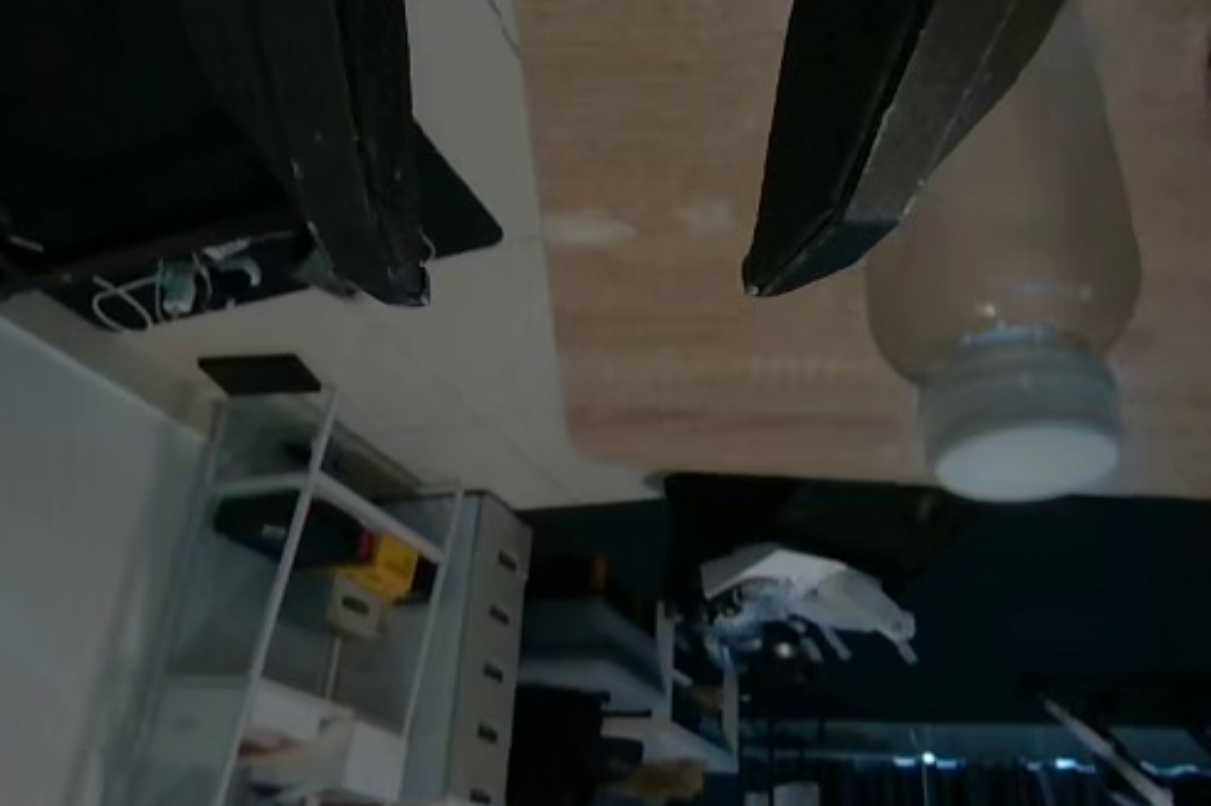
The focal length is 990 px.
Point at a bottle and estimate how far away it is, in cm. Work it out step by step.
Position in the image: (1004, 285)
Edges: (868, 294), (1133, 235)
Size in the image = sqrt((1133 - 868)^2 + (294 - 235)^2) = 271 px
Actual size ≈ 4.8 cm
Distance = focal length * actual size / size in the image = 990 * 4.8 / 271 = 17.5 cm
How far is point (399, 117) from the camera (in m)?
0.087
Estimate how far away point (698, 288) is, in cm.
34.2
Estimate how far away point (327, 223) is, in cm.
8.5
